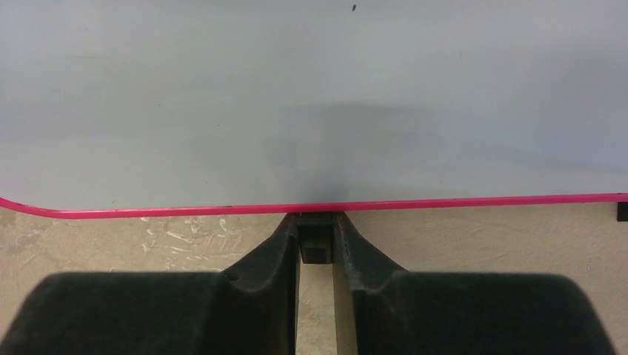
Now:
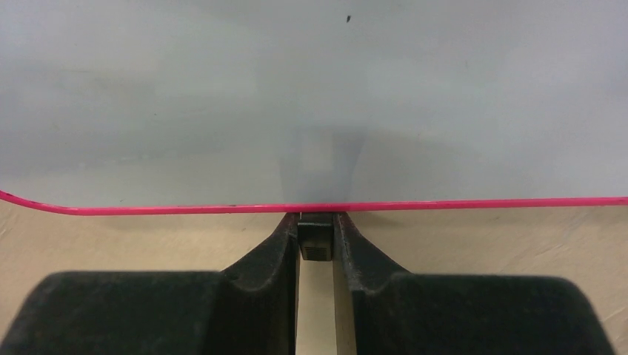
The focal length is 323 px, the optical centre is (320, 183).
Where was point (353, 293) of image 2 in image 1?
on the gripper
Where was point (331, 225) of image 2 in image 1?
on the gripper
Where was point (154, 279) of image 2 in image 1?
on the gripper
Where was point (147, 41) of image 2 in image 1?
out of view
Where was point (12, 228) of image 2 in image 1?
out of view
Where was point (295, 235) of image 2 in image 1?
on the gripper
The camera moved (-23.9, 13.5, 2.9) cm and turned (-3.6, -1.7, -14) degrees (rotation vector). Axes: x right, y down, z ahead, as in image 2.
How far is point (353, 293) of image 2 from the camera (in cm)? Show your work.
In image 1: it moves with the camera, so can't triangulate
Depth: about 5.5 cm
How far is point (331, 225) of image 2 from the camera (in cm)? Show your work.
In image 1: it moves with the camera, so can't triangulate
Depth: about 12.6 cm
